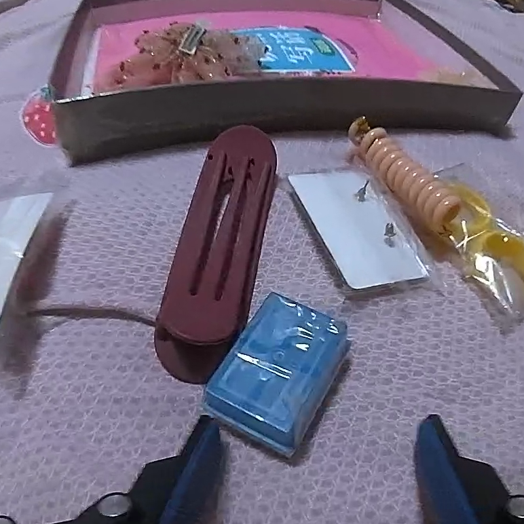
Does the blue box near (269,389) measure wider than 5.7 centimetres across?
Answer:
No
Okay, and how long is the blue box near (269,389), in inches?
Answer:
~1.7 inches
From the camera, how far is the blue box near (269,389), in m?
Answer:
~0.119 metres
